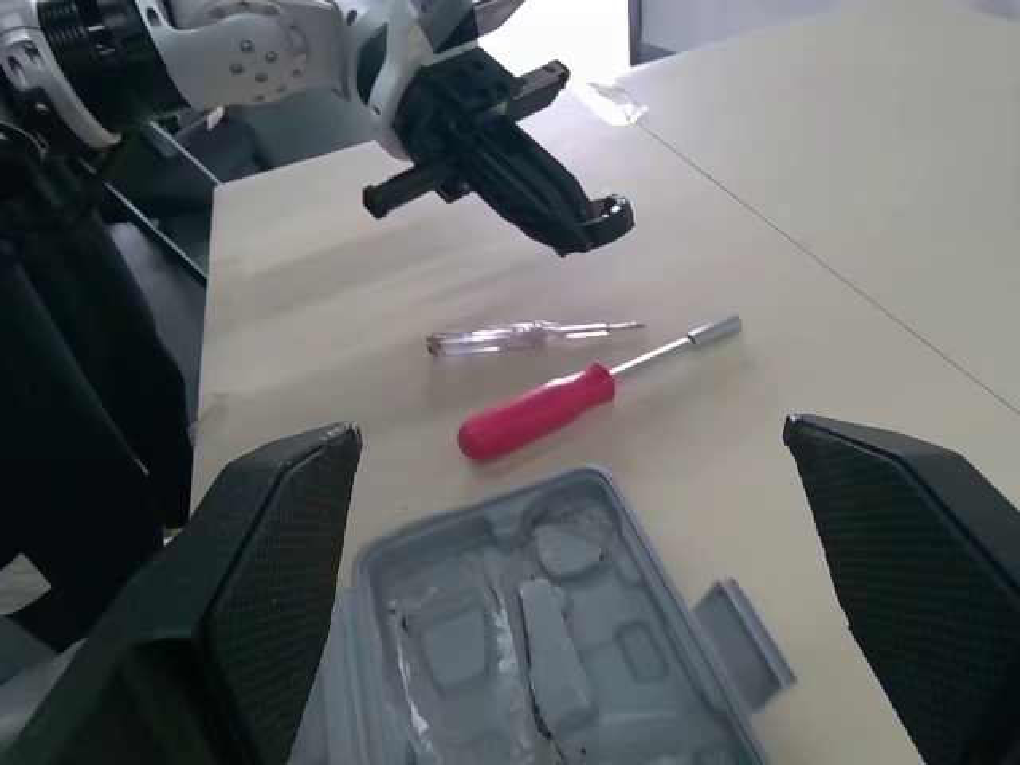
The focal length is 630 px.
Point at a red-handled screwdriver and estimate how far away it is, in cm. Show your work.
Location: (490, 434)
Endpoints: (591, 364), (608, 400)
Apparent size = sqrt((608 - 591)^2 + (400 - 364)^2) = 40 px
Actual size: about 2.2 cm
Distance from the camera = focal length * actual size / apparent size = 630 * 2.2 / 40 = 34.6 cm
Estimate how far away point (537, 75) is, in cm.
31.6
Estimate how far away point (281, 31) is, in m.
0.296
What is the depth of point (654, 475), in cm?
31.9
